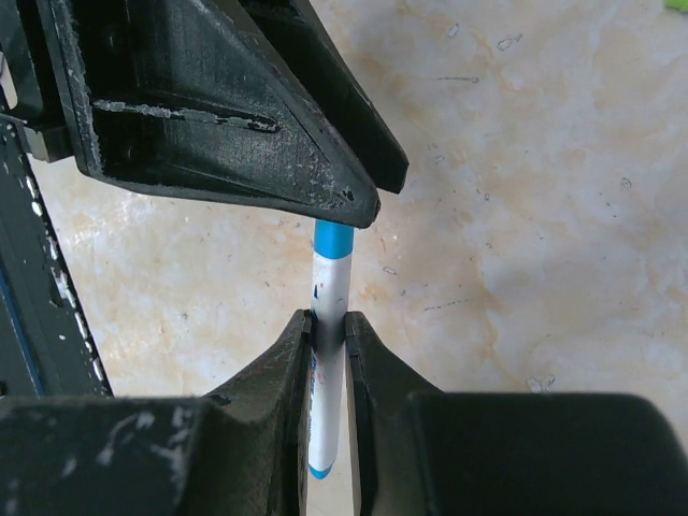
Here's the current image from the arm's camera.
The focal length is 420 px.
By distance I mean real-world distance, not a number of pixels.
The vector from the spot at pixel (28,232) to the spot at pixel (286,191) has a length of 11 inches.
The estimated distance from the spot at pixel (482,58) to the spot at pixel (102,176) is 6 inches.
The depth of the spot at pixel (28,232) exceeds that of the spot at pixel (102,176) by 7 inches.
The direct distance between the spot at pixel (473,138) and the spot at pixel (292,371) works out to 6 inches.
